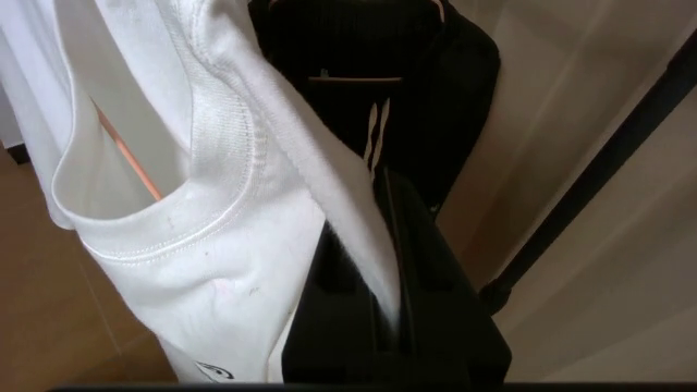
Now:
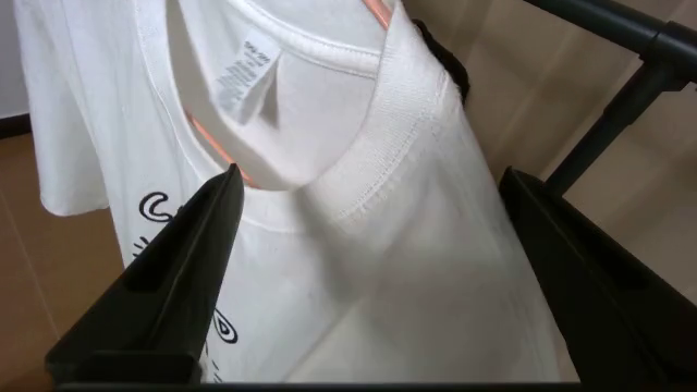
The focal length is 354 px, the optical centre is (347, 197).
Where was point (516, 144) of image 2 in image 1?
[557, 119]
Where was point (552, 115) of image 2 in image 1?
[597, 84]
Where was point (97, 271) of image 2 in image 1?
hidden
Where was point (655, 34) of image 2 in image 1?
out of view
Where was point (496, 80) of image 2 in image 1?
[529, 51]
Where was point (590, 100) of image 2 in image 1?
[642, 62]
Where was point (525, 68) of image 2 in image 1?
[562, 34]
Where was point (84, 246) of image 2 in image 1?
hidden
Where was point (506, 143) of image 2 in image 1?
[546, 119]
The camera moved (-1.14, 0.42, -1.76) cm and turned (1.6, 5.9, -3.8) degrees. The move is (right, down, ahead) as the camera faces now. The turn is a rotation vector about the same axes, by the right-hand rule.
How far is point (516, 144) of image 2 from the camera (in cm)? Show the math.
Match in image 1: (557, 119)
Lens distortion: small
With the camera's turn undone = (557, 119) rotated by (-1.6, -5.9, 3.8) degrees = (514, 145)
Shift in x = 514 - 516 = -2 px, too small to triangulate
Estimated depth ~ 61.1 cm
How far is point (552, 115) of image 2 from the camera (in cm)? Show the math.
Match in image 1: (597, 84)
Lens distortion: small
With the camera's turn undone = (597, 84) rotated by (-1.6, -5.9, 3.8) degrees = (550, 116)
Shift in x = 550 - 552 = -2 px, too small to triangulate
Estimated depth ~ 54.5 cm
